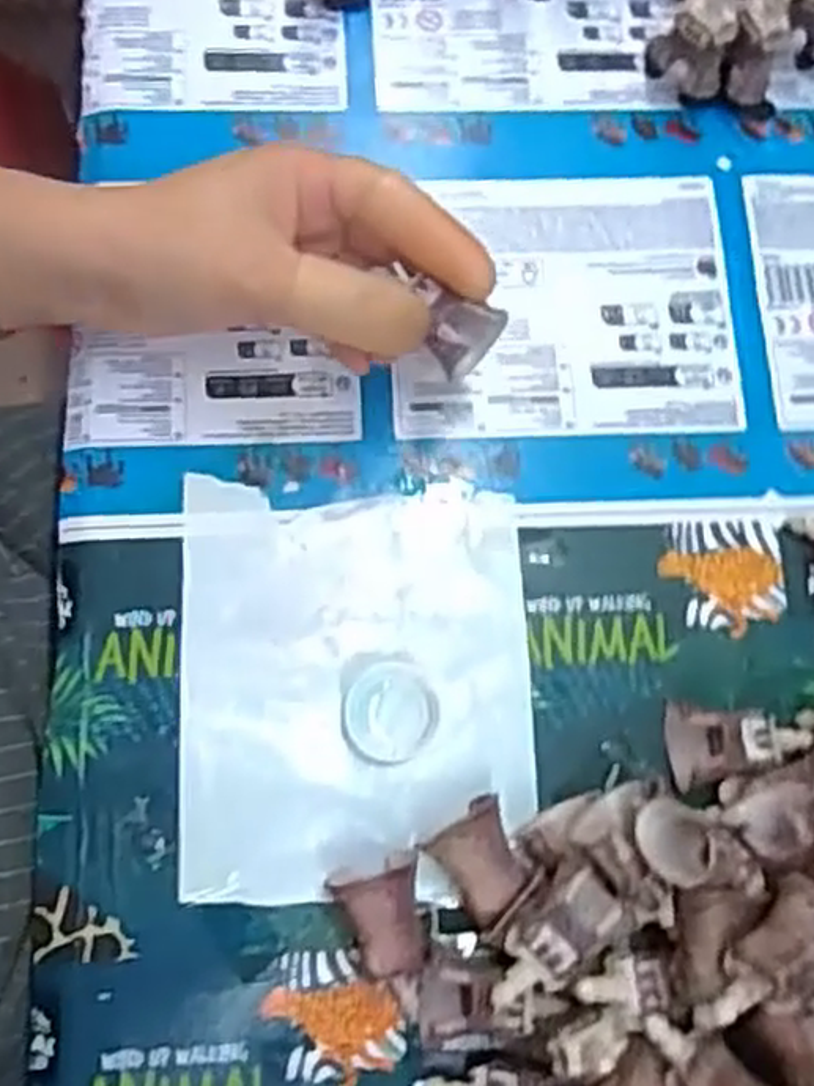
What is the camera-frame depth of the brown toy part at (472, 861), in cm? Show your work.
Edge pixels: (450, 824), (508, 910)
Physical size across the line of sight ≈ 3.4 cm
Size in pixels = √((508 − 450)² + (910 − 824)²) = 104 px
Focal length ≈ 1110 px
Depth = focal length × physical size / size in pixels = 1110 × 3.4 / 104 = 36.3 cm
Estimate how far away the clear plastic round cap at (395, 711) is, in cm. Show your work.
Edge pixels: (391, 656), (391, 766)
Physical size across the line of sight ≈ 3.8 cm
Size in pixels = 766 − 656 = 110 px
Depth = focal length × physical size / size in pixels = 1110 × 3.8 / 110 = 38.3 cm
